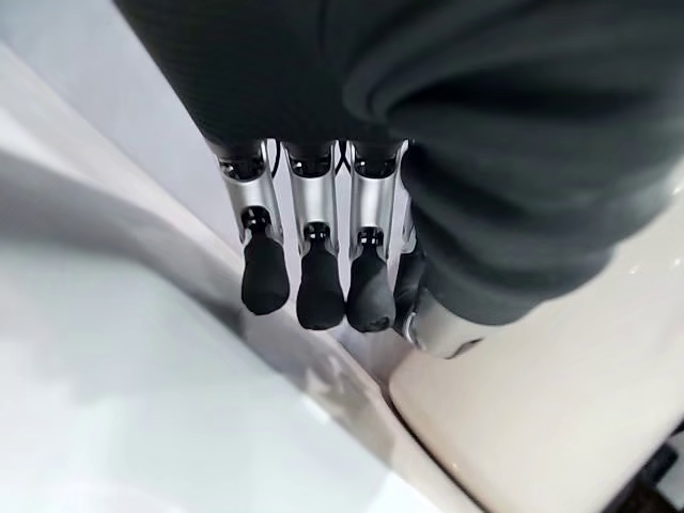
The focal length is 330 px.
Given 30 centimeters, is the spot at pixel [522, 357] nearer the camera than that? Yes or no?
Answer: Yes
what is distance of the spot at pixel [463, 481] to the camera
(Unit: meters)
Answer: About 0.155 meters
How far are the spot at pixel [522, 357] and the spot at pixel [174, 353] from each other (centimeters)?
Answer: About 14.8 centimeters
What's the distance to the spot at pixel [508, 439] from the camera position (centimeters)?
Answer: About 15.2 centimeters
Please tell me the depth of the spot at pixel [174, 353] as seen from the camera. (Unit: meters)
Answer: About 0.073 meters
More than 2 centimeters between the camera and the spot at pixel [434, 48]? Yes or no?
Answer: Yes
